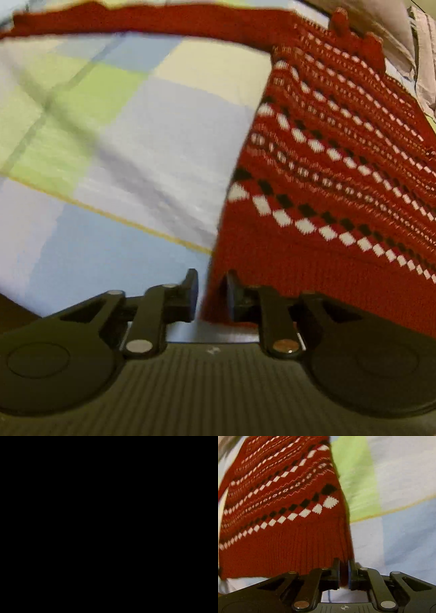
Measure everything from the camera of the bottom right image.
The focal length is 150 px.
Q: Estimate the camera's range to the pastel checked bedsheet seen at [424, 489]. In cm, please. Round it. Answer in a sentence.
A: The distance from the camera to the pastel checked bedsheet seen at [424, 489] comes out to 16 centimeters.
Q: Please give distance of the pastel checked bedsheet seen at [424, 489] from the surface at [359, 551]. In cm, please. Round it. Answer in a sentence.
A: The estimated distance from the surface at [359, 551] to the pastel checked bedsheet seen at [424, 489] is 12 centimeters.
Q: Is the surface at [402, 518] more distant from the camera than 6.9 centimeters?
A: Yes
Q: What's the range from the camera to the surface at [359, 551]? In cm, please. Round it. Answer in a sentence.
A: From the viewpoint of this photo, the surface at [359, 551] is 17 centimeters away.
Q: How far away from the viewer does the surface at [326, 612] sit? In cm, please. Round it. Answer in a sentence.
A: The estimated depth of the surface at [326, 612] from the camera is 5 centimeters.
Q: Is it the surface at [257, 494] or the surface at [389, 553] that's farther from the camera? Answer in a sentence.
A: In terms of distance to the camera, between the surface at [257, 494] and the surface at [389, 553] the larger belongs to the surface at [257, 494].
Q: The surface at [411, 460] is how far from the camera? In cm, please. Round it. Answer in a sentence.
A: The z-distance from the camera to the surface at [411, 460] is 17 centimeters.
